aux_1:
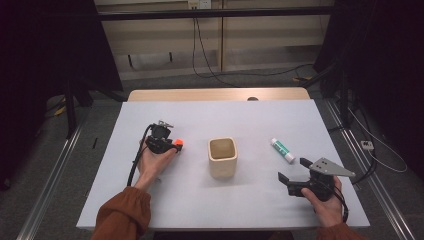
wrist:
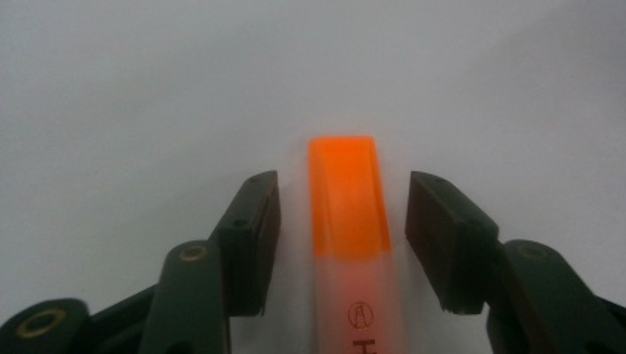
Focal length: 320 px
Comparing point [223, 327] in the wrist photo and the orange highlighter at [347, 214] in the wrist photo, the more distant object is the orange highlighter at [347, 214] in the wrist photo.
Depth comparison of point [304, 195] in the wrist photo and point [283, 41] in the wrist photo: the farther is point [283, 41] in the wrist photo.
